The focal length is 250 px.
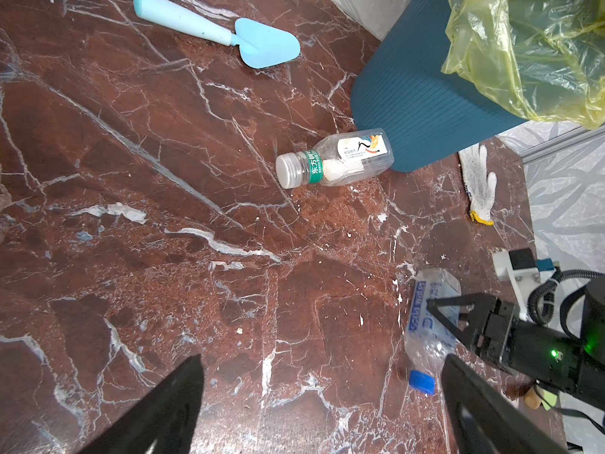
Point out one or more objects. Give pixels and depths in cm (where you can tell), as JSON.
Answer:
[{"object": "teal bin", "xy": [412, 98], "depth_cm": 33.0}, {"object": "green neck band", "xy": [314, 167]}]

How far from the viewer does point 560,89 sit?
0.214m

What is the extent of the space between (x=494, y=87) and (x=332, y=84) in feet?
0.838

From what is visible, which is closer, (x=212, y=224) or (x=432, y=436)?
(x=212, y=224)

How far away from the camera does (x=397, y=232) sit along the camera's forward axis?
41.9cm

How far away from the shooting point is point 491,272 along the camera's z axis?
1.719 ft

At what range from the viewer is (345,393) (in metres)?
0.315

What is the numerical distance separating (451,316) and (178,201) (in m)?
0.378

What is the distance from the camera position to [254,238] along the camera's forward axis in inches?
12.15

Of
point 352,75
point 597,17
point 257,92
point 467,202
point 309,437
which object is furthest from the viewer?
point 467,202

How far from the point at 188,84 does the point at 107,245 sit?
0.193 metres

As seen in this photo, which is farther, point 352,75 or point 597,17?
point 352,75

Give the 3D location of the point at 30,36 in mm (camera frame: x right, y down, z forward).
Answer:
(-253, -166, 258)

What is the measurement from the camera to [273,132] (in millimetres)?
354

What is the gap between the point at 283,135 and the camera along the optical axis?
360mm

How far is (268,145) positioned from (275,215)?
90 mm

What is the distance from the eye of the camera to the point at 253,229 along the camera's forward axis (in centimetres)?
31.1

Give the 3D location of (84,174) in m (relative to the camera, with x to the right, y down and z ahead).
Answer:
(-0.200, -0.045, 0.252)
